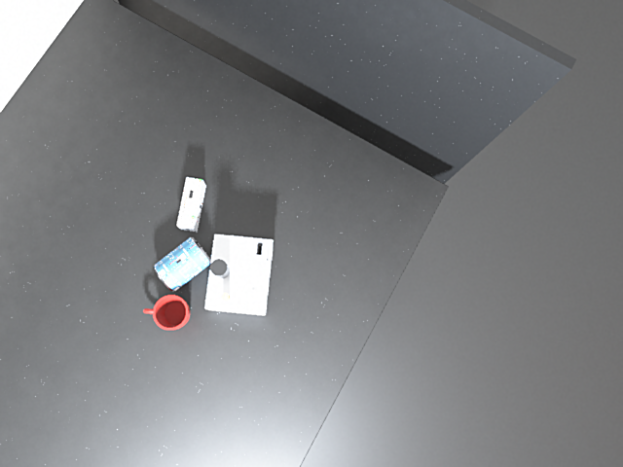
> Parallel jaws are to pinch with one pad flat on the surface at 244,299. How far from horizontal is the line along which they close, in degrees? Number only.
90
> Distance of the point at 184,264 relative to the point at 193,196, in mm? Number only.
161
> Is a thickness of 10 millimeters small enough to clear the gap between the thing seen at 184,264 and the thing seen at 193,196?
Yes.
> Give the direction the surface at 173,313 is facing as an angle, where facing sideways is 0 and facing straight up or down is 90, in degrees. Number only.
90
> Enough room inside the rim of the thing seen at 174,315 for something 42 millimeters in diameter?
Yes.
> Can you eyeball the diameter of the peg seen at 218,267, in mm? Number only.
36
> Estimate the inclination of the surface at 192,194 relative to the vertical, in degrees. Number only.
90
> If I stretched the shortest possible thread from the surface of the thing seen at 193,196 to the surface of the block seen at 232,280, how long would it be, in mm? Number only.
54
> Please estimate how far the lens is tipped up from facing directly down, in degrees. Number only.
11
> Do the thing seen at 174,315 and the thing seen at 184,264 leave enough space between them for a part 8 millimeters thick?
Yes.
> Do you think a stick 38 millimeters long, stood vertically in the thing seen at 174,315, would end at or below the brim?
Yes.
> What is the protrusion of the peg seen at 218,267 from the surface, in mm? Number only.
61
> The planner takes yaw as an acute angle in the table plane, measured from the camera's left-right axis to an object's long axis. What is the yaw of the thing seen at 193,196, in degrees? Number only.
82
